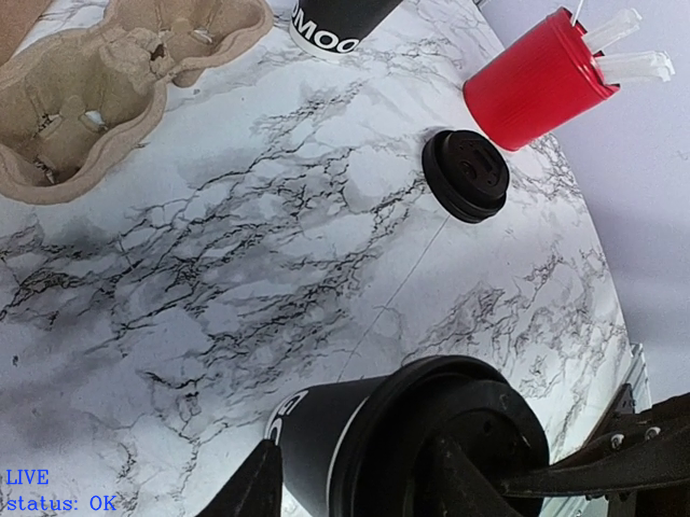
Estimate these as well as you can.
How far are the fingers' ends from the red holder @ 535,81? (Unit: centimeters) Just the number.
36.6
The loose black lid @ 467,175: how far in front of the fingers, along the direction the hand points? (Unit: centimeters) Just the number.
22.9
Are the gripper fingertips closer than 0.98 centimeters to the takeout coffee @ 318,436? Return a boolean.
false
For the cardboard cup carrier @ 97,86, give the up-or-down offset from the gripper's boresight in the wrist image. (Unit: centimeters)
up: 11.6
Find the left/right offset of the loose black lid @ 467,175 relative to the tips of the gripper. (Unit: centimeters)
right: 9.4
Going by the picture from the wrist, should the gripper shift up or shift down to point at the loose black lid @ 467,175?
up
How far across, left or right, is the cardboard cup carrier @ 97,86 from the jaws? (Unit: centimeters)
left: 15.0
